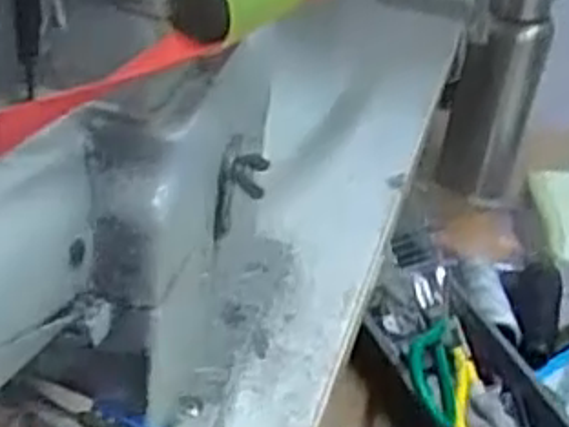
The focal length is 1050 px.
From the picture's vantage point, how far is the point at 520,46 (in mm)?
1110

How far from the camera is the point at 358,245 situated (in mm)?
692

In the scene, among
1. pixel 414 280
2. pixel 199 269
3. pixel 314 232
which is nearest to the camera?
pixel 199 269

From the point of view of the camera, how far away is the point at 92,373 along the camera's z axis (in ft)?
1.59

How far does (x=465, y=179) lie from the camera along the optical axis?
1.18 m

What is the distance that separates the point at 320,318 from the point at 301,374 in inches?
1.91

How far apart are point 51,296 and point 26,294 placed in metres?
0.02

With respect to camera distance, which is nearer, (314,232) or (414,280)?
(314,232)

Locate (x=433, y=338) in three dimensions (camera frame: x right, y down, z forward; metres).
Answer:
(0.126, 0.107, 0.905)

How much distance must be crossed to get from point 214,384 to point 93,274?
0.13 metres

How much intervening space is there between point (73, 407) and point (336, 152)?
33.1cm

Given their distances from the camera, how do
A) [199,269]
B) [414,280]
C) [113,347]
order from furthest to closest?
1. [414,280]
2. [199,269]
3. [113,347]

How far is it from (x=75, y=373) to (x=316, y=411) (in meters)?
0.14

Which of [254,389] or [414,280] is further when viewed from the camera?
[414,280]

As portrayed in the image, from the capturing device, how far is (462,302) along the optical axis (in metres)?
0.98

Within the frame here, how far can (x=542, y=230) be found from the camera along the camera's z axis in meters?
1.08

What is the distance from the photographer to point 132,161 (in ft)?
1.45

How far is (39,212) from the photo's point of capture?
0.41 metres

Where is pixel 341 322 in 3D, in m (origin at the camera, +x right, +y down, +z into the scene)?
(0.034, 0.064, 0.623)

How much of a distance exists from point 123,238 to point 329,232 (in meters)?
0.27

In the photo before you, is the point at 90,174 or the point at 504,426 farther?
the point at 504,426

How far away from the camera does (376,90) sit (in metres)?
0.83

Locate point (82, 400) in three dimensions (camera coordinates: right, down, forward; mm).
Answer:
(-96, 90, 496)
